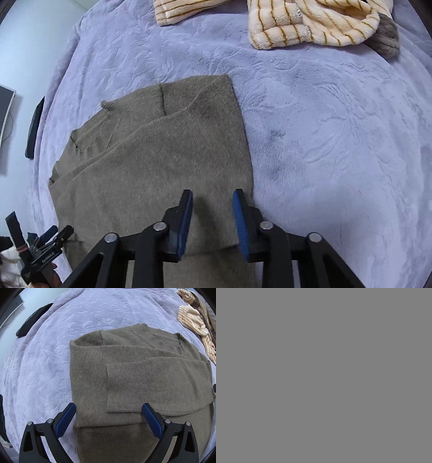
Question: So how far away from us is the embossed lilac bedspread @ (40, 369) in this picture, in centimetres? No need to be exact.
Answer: 16 cm

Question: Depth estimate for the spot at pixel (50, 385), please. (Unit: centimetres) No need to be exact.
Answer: 14 cm

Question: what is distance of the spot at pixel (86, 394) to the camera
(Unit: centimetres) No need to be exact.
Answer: 13 cm

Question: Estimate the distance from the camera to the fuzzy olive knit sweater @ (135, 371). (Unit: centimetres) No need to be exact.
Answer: 14 cm

